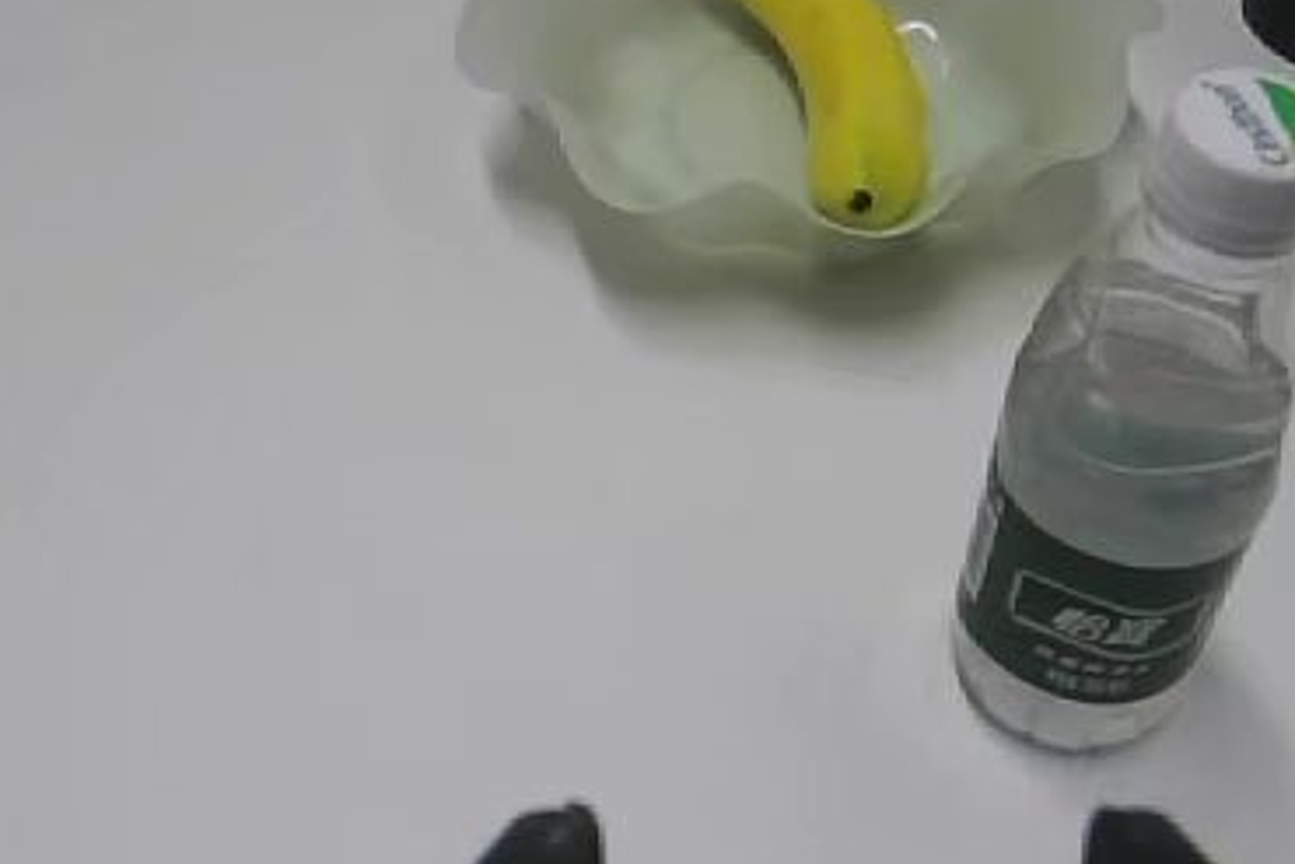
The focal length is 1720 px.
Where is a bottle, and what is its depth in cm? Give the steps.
Pixel: (1132, 432)
Edge pixels: (1012, 375), (1284, 442)
Span in the image = √((1284 - 1012)² + (442 - 375)²) = 280 px
Physical span ≈ 5.5 cm
Depth = focal length · physical span / span in the image = 1720 · 5.5 / 280 = 33.8 cm
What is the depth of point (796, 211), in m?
0.462
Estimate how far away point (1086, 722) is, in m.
0.394
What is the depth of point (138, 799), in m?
0.389
